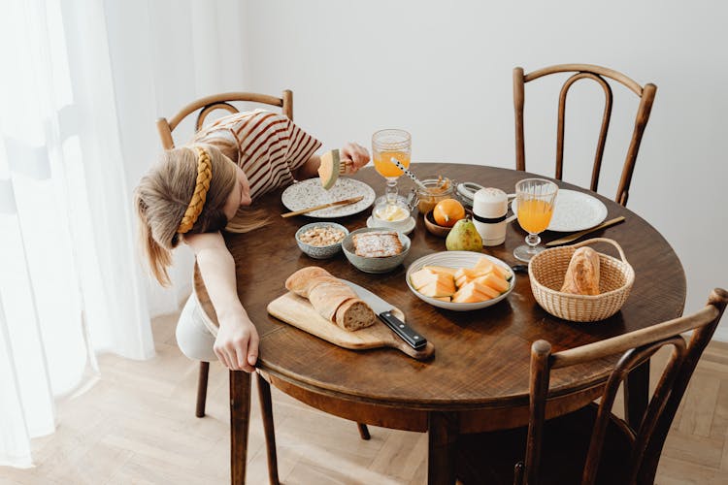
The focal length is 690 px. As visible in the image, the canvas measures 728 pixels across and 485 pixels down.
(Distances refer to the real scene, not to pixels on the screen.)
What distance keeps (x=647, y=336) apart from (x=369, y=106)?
209 cm

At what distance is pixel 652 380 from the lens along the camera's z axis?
2369 millimetres

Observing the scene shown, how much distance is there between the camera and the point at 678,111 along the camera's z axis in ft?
7.88

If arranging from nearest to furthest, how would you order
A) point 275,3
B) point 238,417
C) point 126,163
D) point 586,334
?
point 586,334 < point 238,417 < point 126,163 < point 275,3

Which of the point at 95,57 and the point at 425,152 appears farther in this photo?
the point at 425,152

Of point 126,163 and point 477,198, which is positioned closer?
point 477,198

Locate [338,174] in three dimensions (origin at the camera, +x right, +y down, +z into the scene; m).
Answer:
(-0.07, -0.18, 1.82)

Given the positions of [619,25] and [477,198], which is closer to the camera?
[477,198]

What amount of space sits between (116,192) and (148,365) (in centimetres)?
64

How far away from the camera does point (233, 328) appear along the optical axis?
1.26 meters

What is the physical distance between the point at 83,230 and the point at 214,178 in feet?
3.51

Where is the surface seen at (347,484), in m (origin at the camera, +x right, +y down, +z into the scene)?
(-0.05, 0.69, 1.98)

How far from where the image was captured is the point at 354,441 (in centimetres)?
214

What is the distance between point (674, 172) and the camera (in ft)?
8.18

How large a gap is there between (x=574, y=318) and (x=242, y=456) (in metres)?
0.86

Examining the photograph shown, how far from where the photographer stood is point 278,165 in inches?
76.4

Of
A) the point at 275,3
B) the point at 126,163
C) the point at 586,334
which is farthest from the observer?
the point at 275,3

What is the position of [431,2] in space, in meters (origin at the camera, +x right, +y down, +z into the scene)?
(0.26, -0.92, 2.65)

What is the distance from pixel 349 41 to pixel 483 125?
66cm

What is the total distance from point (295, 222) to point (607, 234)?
75 centimetres

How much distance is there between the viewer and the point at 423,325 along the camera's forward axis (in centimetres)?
131

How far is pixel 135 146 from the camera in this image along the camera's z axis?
256 cm

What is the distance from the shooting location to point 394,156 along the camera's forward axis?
1750 mm
